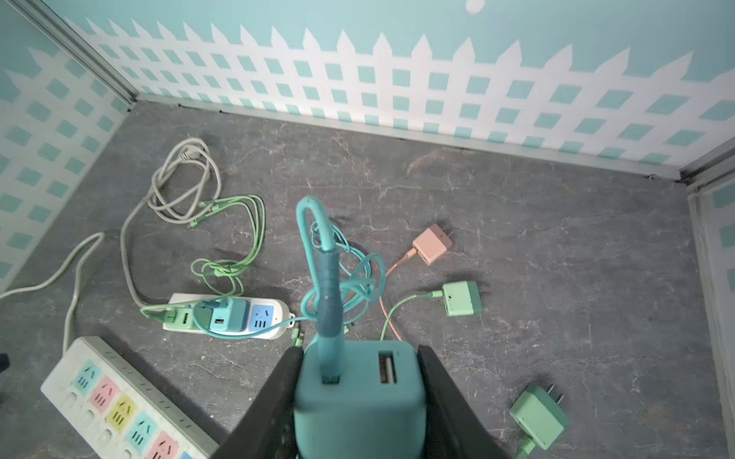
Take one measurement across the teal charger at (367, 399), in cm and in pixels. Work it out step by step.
Physical size ~ 3.5 cm
Edges: (294, 399), (425, 399)
Size in the image = 425 - 294 = 131 px
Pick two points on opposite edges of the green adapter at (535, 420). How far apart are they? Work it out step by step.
Physical size ~ 5.5 cm
Edges: (517, 423), (567, 417)
Size in the image = sqrt((567 - 517)**2 + (423 - 417)**2) = 50 px
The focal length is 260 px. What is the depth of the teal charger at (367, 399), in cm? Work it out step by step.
Depth = focal length * physical size / size in the image = 260 * 3.5 / 131 = 6.9 cm
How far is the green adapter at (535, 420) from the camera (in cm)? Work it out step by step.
Depth = focal length * physical size / size in the image = 260 * 5.5 / 50 = 28.6 cm
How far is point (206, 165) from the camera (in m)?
0.499
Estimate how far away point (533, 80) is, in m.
0.368
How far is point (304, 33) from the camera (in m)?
0.408
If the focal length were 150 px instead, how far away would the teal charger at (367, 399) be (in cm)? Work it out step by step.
Depth = focal length * physical size / size in the image = 150 * 3.5 / 131 = 4.0 cm
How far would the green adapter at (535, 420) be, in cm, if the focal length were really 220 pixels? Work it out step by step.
Depth = focal length * physical size / size in the image = 220 * 5.5 / 50 = 24.2 cm
